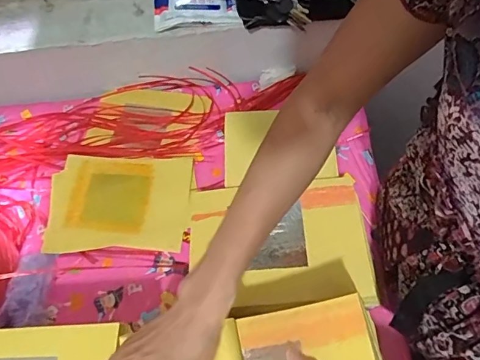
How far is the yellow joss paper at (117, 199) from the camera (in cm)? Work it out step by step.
Edge pixels: (49, 204), (190, 206)
Physical span ~ 24.0 cm
Span in pixels = sqrt((190 - 49)**2 + (206 - 204)**2) = 141 px
Focal length ~ 430 px
Depth = focal length * physical span / span in pixels = 430 * 24.0 / 141 = 73.2 cm
